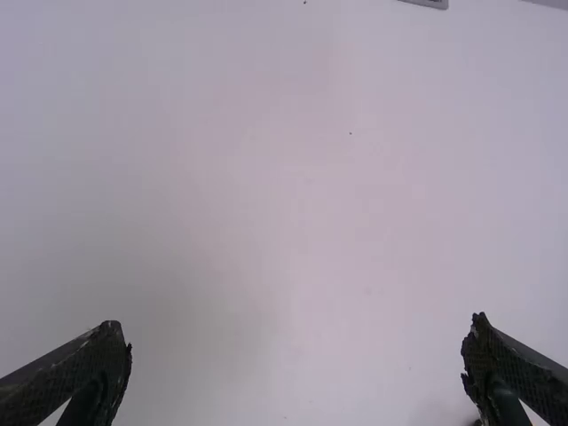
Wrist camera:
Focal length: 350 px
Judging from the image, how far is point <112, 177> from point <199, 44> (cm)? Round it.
12cm
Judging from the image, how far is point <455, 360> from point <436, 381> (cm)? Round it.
2cm
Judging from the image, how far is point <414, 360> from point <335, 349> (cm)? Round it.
6cm
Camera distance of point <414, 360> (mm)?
245mm
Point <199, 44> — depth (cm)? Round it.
25cm
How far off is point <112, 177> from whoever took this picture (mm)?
219mm
